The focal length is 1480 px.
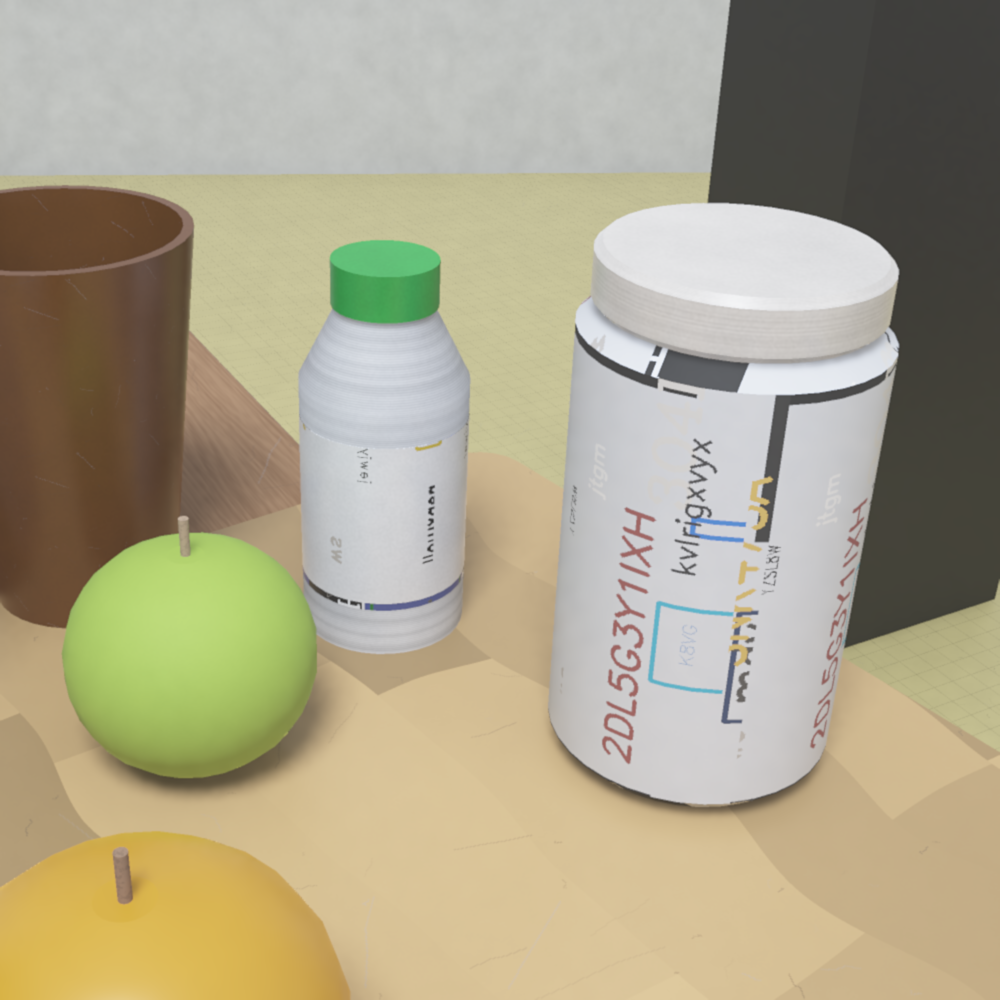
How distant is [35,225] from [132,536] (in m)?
0.10

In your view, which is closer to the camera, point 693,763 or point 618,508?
point 618,508

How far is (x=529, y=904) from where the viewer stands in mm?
345

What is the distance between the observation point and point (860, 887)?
35.5 cm

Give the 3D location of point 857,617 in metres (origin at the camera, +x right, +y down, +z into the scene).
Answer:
(0.394, 0.129, 1.629)

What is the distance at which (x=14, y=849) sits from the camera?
0.35m

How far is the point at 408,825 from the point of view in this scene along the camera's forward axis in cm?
36.8

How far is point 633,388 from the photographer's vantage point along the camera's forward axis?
1.074ft

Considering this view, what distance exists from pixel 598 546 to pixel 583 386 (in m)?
0.04

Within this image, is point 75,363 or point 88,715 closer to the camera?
point 88,715

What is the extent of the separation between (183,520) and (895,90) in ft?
3.65

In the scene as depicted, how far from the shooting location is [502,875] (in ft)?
1.16

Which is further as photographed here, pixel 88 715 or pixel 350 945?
pixel 88 715

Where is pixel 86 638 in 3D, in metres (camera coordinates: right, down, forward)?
(-0.099, 0.033, 0.355)

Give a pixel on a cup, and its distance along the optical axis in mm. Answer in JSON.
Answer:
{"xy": [88, 385], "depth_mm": 394}

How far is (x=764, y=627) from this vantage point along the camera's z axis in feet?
1.14

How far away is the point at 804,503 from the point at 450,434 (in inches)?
4.49

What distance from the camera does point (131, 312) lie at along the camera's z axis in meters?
0.39
